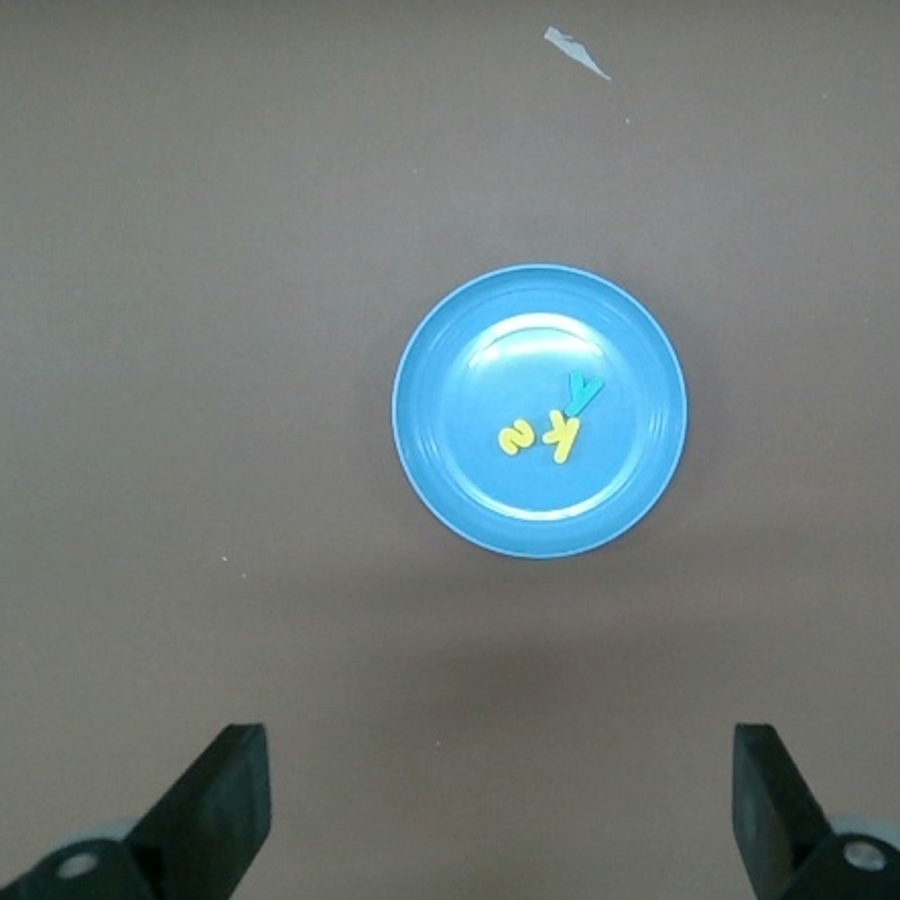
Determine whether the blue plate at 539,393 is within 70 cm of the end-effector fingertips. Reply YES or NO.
YES.
